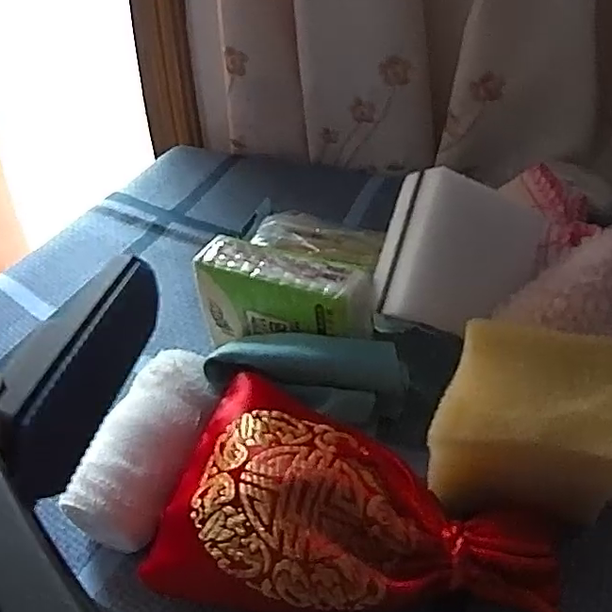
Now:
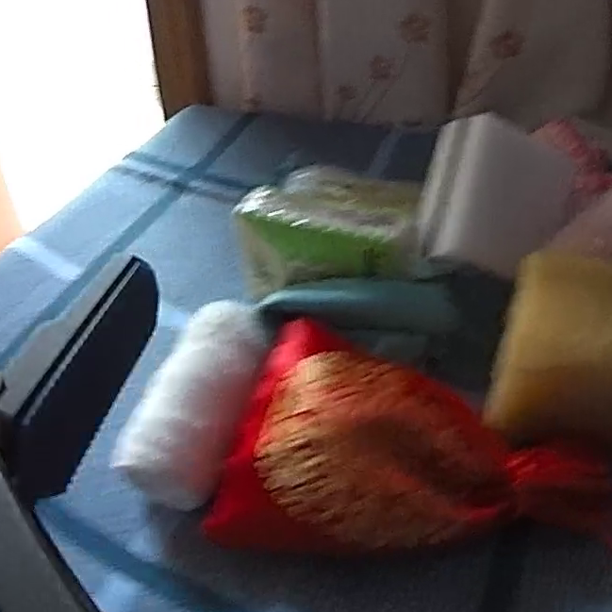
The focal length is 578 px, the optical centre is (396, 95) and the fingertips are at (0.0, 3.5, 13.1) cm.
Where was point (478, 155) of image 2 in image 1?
[431, 210]
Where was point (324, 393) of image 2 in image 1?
[260, 450]
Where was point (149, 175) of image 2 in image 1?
[130, 217]
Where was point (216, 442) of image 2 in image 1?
[157, 489]
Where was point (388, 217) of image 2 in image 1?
[343, 271]
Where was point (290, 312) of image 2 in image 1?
[239, 365]
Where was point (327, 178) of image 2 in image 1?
[295, 226]
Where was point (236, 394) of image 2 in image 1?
[179, 443]
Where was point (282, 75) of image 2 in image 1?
[266, 118]
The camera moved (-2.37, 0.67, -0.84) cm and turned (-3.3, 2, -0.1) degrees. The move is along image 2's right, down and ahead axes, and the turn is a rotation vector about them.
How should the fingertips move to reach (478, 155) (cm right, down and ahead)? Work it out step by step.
Same point in image 1: (431, 210)
Lens distortion: small
With the camera's turn undone = (431, 210) rotated by (3.3, -2, 0.1) degrees = (410, 176)
Shift in x = 410 − 478 = -68 px
Pixels from centre = 410 − 396 = 14 px
Depth = (focal length × move right − pixels from centre × move ahead) ÷ shift = (578 × (-2.37) − 14 × (-0.84)) ÷ (-68) = (-1369.86 − (-11.76)) ÷ (-68) = -1358.1 ÷ (-68) = 20.0 cm
Right of the camera = (x − centre x) × depth ÷ focal length = (478 − 396) × 20.0 ÷ 578 = 2.8 cm
Down from the camera = (y − centre y) × depth ÷ focal length = (155 − 95) × 20.0 ÷ 578 = 2.1 cm
From the fingertips = (right, down, depth) − fingertips = (2.8, 2.1, 20.0) − (0.0, 3.5, 13.1) = (2.8, -1.4, 6.9) cm
Between the fingers? no
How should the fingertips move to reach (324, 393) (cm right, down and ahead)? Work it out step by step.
Same point in image 1: (260, 450)
Lens distortion: too large to triangulate
Depth by eye ≈ 15.1 cm
Right of the camera ≈ -2.1 cm
Down from the camera ≈ 8.7 cm
From the fingertips = (right, down, depth) − fingertips = (-2.1, 8.7, 15.1) − (0.0, 3.5, 13.1) = (-2.1, 5.2, 2.0) cm
Between the fingers? no
